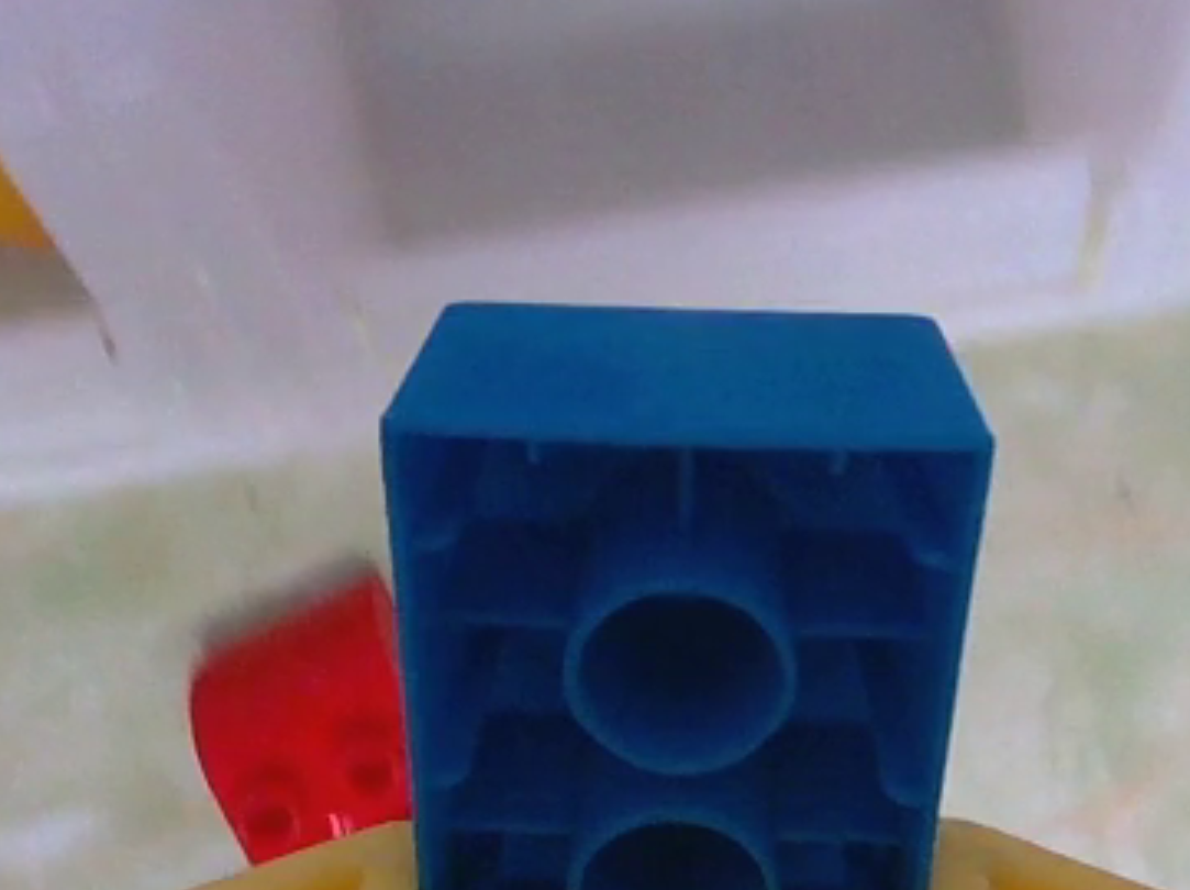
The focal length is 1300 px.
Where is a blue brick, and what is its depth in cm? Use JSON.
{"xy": [690, 529], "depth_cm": 7.3}
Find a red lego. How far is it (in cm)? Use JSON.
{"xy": [295, 703], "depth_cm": 18.9}
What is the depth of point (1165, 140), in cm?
14.5
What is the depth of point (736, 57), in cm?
19.5
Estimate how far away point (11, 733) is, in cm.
20.7
